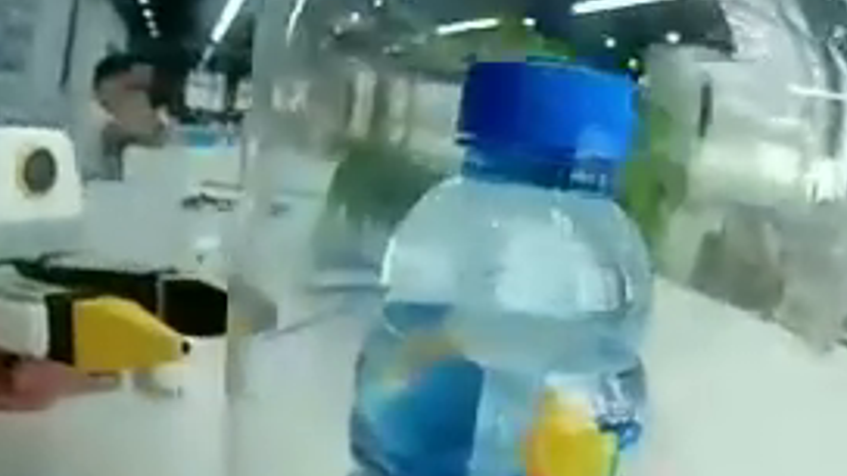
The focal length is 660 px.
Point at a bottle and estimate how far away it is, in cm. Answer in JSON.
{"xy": [499, 362], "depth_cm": 12.9}
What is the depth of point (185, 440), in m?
0.381
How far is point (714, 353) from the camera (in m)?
0.817
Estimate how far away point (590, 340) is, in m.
0.133
